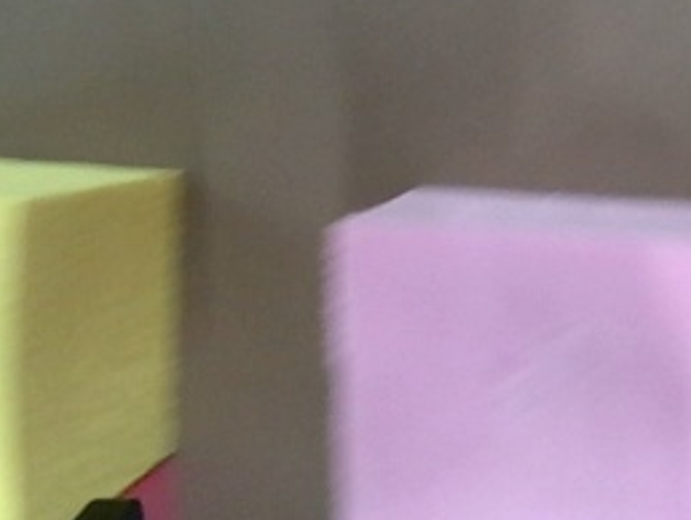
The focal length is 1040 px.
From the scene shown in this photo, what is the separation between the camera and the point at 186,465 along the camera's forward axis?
9.06 inches

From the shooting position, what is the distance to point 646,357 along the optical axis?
0.144 meters

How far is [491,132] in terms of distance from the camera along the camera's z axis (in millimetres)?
202

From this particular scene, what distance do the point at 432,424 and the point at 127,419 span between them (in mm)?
77

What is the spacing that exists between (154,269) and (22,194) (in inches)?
1.68

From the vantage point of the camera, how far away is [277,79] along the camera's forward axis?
0.698ft

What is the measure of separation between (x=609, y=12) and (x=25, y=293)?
114mm

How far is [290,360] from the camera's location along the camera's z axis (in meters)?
0.220

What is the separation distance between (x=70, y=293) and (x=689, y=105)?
116 millimetres

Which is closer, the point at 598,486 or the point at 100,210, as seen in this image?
the point at 598,486

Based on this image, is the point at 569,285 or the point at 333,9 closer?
the point at 569,285

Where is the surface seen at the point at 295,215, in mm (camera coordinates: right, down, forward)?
(-9, -9, 216)

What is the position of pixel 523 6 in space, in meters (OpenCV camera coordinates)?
(0.035, -0.049, 0.197)

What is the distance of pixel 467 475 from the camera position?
15.3 cm

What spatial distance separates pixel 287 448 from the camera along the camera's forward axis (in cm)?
22.3

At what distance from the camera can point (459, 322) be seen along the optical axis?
0.151 m

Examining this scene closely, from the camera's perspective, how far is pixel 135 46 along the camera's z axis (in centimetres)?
22.0

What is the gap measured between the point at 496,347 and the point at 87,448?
8.3 centimetres

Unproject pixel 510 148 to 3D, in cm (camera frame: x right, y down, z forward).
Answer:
(3.2, -2.2, 20.1)

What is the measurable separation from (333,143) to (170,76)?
0.037m

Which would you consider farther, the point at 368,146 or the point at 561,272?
the point at 368,146
